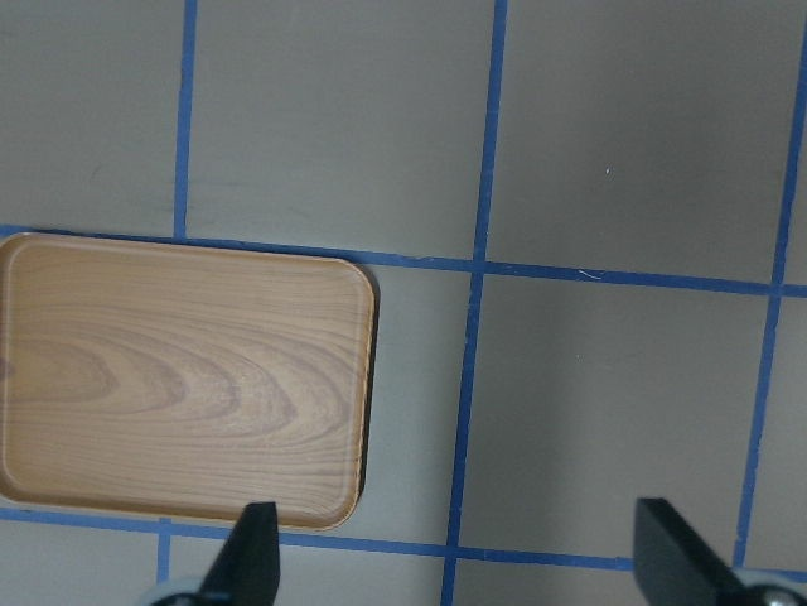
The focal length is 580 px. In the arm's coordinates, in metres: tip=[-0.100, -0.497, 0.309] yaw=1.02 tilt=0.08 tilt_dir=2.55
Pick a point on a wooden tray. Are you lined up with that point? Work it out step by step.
Wooden tray: at (180, 379)
Spot straight below the gripper: (424, 361)
Error right in the picture ≈ -0.202 m
Error up in the picture ≈ -0.010 m
Picture right, in the arm's axes = (cos(yaw), sin(yaw)) = (cos(1.02), sin(1.02)) = (0.523, 0.852)
Picture up, in the arm's axes = (-sin(yaw), cos(yaw)) = (-0.852, 0.523)
Move = error right · picture right + error up · picture up = -0.202 · (0.523, 0.852) + (-0.010) · (-0.852, 0.523) = (-0.097, -0.177) m
New position = tip + move = (-0.100, -0.497) + (-0.097, -0.177) = (-0.197, -0.674) m
Distance to move = √((-0.097)² + (-0.177)²) = 0.202 m
Lined up (within 0.02 m)? 0.202 ≥ 0.02, so no
